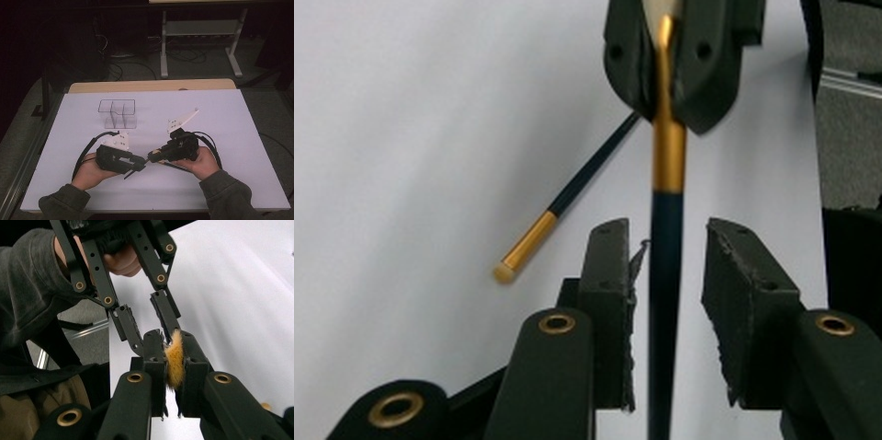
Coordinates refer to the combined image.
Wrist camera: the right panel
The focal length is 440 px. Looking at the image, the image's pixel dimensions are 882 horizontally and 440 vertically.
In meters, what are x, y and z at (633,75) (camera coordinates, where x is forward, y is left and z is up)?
(0.089, -0.010, 0.030)

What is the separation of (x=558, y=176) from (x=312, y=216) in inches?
4.85

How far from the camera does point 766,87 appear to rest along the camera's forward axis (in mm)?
290

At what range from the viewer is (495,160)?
250 millimetres

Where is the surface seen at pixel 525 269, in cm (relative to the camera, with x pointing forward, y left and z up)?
(21.4, 3.0, -2.4)

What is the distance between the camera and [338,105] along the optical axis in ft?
0.889

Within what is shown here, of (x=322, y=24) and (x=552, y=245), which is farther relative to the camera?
(x=322, y=24)

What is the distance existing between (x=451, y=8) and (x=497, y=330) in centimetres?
24.5

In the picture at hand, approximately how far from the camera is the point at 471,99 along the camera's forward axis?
0.906ft

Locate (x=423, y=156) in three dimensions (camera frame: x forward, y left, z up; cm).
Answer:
(25.1, 9.1, 3.5)

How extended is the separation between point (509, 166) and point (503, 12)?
0.143m

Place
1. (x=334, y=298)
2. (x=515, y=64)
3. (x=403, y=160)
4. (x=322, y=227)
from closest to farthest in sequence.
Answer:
(x=334, y=298) < (x=322, y=227) < (x=403, y=160) < (x=515, y=64)

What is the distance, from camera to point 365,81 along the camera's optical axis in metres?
0.282

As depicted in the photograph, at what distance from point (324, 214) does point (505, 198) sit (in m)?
0.089

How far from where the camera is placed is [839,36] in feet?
4.574

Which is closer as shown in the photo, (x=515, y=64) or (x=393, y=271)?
(x=393, y=271)

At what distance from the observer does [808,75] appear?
0.982 ft

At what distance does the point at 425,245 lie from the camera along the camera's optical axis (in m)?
0.221

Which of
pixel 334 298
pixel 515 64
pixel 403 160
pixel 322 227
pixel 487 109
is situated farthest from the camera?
pixel 515 64

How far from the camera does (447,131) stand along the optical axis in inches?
10.30

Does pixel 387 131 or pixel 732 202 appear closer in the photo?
pixel 732 202

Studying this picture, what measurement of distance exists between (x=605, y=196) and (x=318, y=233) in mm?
143

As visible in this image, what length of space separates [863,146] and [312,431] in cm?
132.0
